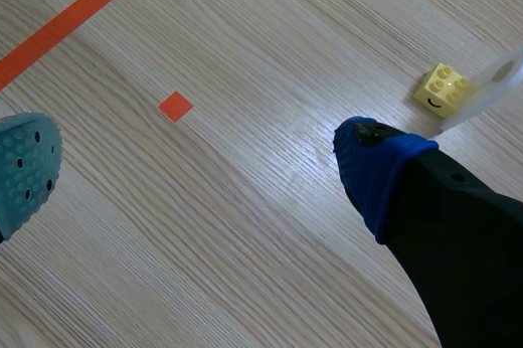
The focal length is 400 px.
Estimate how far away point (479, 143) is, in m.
0.342
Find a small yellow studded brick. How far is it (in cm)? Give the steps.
Location: (442, 92)
Endpoints: (430, 110), (453, 71)
Span in the image = √((453 - 430)² + (110 - 71)²) = 45 px
Real span ≈ 4.0 cm
Distance = focal length × real span / span in the image = 400 × 4.0 / 45 = 35.6 cm
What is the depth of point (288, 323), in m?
0.273
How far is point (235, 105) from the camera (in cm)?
32.2
